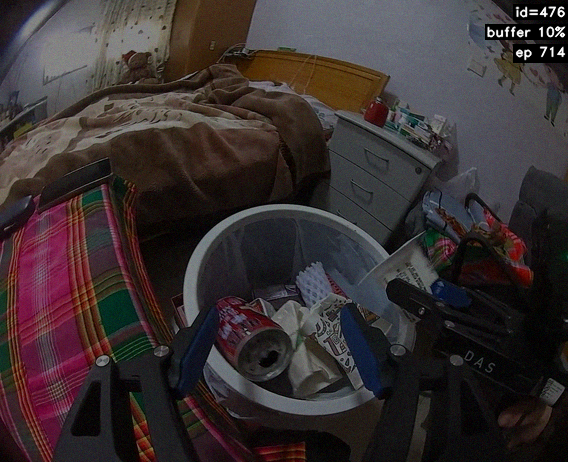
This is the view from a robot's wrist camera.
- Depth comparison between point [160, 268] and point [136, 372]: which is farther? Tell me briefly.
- That's point [160, 268].
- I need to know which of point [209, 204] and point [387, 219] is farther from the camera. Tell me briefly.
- That would be point [387, 219].
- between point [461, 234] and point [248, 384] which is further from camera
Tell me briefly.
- It would be point [461, 234].
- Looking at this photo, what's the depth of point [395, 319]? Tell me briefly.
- The camera is 21.2 centimetres from point [395, 319].
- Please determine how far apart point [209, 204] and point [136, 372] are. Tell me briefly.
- 56.9 centimetres or so.
